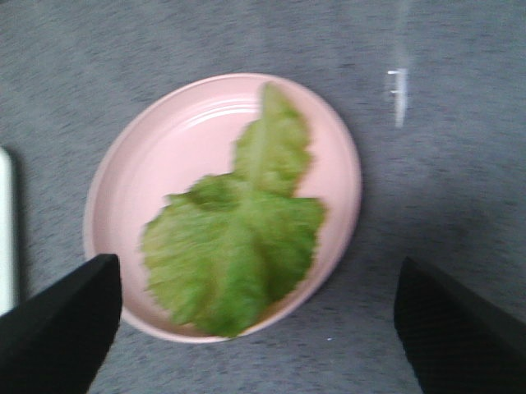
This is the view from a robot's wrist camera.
how far is the round pink plate @ (x=163, y=155) in front of gripper along the direction its pointing
I need it in inches. Reply in plain English.
The forward offset of the round pink plate @ (x=163, y=155) from the gripper's fingertips along the gripper's pointing direction is 8.8 inches.
Is the round pink plate @ (x=163, y=155) located at the right of the gripper, in this picture? True or false?
false
